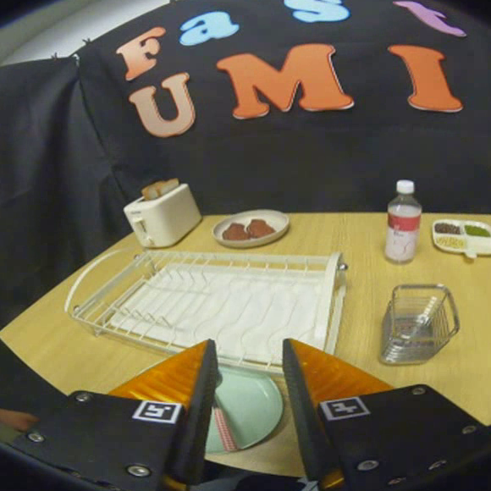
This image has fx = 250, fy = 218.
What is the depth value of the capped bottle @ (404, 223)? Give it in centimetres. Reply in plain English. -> Measured from the camera, the capped bottle @ (404, 223) is 36.5 cm away.
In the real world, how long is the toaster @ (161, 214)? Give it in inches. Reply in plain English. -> Based on the photo, the length of the toaster @ (161, 214) is estimated at 7.9 in.
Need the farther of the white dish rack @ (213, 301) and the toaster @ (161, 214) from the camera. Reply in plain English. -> Seen from the camera, of the white dish rack @ (213, 301) and the toaster @ (161, 214) the further one is the toaster.
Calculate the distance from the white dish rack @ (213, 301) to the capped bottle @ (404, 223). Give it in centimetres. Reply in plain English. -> A straight line from the white dish rack @ (213, 301) to the capped bottle @ (404, 223) would be 38.0 cm long.
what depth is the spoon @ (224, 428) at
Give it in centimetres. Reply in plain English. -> In camera coordinates, the spoon @ (224, 428) has a depth of 22.8 cm.
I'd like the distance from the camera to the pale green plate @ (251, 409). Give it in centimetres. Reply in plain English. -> Measured from the camera, the pale green plate @ (251, 409) is 24.4 cm away.
